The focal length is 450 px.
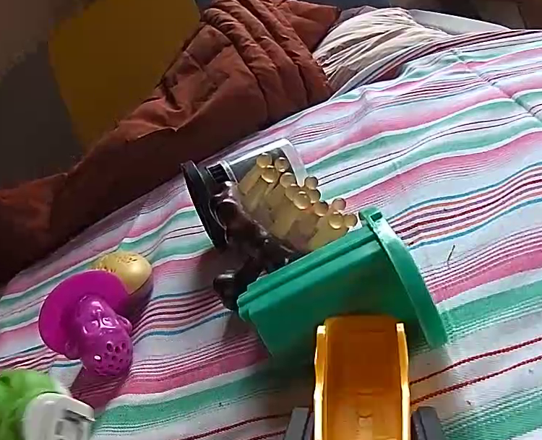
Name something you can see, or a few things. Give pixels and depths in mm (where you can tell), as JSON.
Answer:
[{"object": "purple perforated toy", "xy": [90, 321], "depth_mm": 207}, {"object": "tipped green bin", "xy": [342, 290], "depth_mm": 139}, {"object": "black-capped cylinder", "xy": [201, 192]}, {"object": "orange scoop", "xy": [362, 435], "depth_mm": 102}]

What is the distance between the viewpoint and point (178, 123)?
0.458 m

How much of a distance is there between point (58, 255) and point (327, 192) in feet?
1.052

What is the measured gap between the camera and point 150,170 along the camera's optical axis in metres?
0.443

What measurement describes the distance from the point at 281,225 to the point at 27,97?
1097 millimetres

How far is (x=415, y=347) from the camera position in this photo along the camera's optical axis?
0.138m

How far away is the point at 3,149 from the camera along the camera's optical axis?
3.414ft

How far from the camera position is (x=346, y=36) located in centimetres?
56.7

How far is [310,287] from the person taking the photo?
141 mm

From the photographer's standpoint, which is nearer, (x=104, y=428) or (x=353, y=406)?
(x=353, y=406)

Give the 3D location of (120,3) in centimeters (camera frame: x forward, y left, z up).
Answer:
(92.0, 37.2, 51.5)

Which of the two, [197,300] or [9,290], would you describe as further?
[9,290]

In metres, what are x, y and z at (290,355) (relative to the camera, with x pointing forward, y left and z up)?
(0.149, -0.006, -0.047)

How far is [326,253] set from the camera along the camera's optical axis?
0.149m

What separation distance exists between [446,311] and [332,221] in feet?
0.190

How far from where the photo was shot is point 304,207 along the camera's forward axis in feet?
0.581

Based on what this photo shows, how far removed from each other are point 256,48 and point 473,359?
1.447 ft

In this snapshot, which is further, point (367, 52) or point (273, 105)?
point (367, 52)
